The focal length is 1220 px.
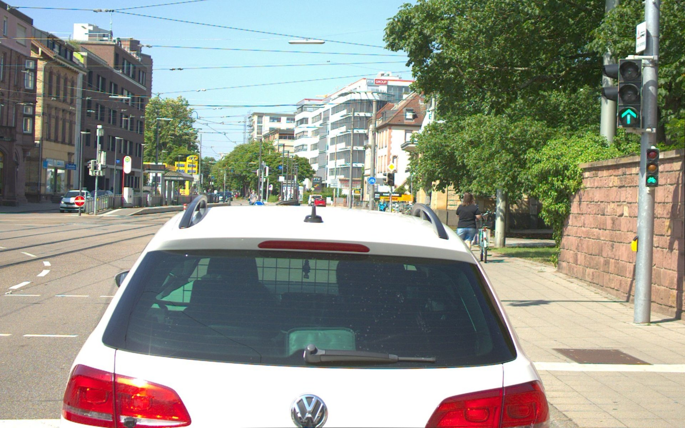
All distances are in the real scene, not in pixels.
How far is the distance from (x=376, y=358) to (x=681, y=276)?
503 inches

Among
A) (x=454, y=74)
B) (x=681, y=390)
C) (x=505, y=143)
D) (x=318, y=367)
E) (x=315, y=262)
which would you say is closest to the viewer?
(x=318, y=367)

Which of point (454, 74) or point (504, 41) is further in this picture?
point (454, 74)

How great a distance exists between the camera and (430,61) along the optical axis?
2811 centimetres

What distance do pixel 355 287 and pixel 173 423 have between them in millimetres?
698

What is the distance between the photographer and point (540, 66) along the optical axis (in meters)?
31.1

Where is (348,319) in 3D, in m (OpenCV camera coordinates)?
(0.02, 0.34, 3.79)

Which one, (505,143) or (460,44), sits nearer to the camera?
(460,44)

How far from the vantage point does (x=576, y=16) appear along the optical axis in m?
25.7

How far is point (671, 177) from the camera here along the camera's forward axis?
16324 mm

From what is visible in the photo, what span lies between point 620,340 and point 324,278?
385 inches

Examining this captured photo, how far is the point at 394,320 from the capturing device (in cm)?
376

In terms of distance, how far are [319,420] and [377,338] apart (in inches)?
12.2

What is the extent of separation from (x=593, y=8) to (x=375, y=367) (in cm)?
2310

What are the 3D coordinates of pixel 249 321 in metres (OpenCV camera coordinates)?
(-0.28, 0.34, 3.78)

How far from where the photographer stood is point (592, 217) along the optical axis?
21.1 m

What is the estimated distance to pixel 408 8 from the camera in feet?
91.9

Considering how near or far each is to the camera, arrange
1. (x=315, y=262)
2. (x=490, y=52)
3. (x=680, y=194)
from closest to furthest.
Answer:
(x=315, y=262) → (x=680, y=194) → (x=490, y=52)

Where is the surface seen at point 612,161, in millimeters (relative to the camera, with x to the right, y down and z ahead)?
(4819, -851, 21610)

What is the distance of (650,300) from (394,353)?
11.3 m

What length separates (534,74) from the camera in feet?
103

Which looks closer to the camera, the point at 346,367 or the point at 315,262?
the point at 346,367

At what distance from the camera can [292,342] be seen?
3836 millimetres
